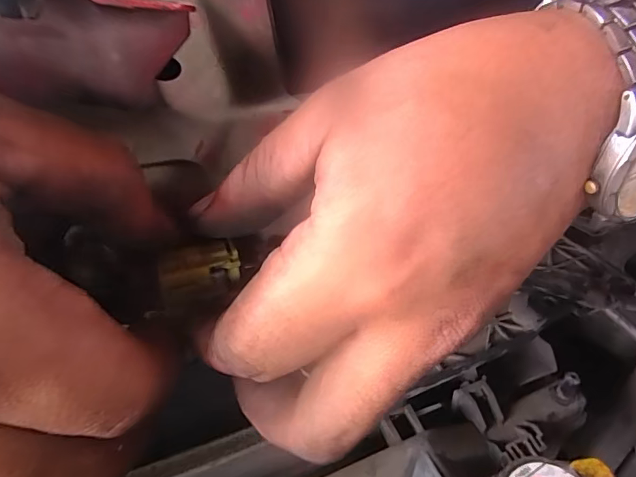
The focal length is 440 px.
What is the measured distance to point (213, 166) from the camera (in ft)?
0.520

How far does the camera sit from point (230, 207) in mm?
137

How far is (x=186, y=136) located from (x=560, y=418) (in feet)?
1.001

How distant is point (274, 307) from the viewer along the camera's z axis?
100 millimetres

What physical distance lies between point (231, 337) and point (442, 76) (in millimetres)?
78

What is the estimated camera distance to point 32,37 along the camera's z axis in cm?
13.0

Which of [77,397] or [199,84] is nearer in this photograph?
[77,397]

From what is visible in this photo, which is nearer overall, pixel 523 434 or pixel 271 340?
pixel 271 340

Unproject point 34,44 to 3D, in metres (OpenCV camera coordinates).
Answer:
(-0.076, -0.054, 0.132)

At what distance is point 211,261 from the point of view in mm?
147

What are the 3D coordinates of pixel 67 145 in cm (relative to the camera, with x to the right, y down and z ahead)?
(-5.9, -2.2, 11.4)

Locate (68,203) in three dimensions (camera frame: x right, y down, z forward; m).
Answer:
(-0.058, -0.009, 0.113)

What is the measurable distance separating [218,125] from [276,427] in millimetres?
102

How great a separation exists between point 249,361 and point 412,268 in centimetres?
4.5

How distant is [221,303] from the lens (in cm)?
15.0

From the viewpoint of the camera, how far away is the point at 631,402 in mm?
387

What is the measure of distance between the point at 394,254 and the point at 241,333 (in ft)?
0.132

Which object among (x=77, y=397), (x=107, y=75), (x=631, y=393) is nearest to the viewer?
(x=77, y=397)

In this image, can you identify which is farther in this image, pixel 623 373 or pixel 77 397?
pixel 623 373

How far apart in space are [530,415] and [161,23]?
32.1 cm

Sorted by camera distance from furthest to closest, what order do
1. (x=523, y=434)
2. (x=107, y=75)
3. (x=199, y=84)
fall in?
1. (x=523, y=434)
2. (x=199, y=84)
3. (x=107, y=75)

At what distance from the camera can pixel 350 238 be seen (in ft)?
0.302

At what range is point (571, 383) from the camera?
295 millimetres
